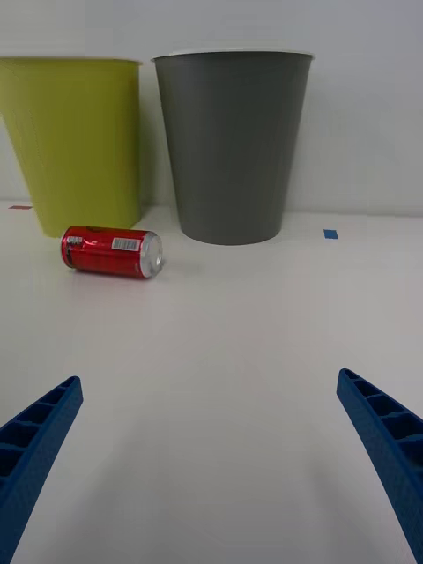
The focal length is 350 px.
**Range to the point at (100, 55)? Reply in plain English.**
529 mm, roughly.

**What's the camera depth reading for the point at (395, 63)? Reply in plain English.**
The point at (395, 63) sits about 489 mm away.

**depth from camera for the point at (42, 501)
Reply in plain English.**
The depth is 181 mm.

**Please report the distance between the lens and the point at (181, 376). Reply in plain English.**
Depth: 261 mm.

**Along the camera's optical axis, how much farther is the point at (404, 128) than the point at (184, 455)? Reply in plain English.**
325 mm farther.

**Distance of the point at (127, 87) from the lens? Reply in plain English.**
The point at (127, 87) sits about 449 mm away.

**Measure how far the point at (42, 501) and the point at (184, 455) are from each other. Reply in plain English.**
78 mm or so.

